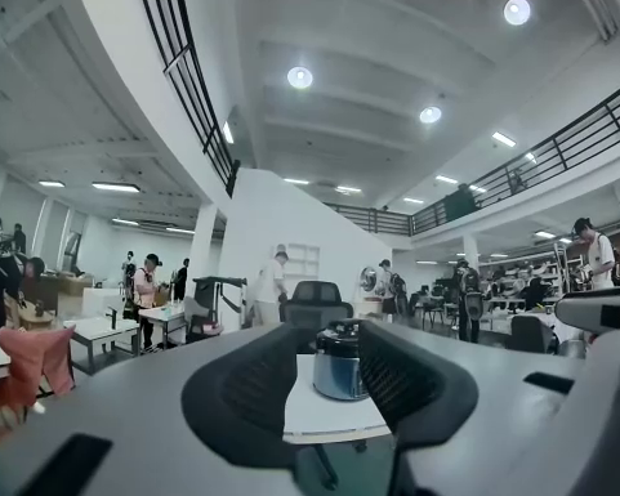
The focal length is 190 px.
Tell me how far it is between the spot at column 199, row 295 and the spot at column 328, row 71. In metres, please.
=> approx. 5.97 metres
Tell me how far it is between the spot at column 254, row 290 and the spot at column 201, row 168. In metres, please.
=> approx. 2.60 metres
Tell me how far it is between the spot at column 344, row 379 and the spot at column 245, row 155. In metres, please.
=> approx. 6.96 metres
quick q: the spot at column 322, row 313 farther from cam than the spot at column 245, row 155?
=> no
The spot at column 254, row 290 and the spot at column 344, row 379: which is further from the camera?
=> the spot at column 254, row 290
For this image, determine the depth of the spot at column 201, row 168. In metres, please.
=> approx. 2.78 metres
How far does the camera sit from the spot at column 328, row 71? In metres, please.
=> approx. 4.00 metres
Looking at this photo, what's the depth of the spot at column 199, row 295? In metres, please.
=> approx. 2.81 metres
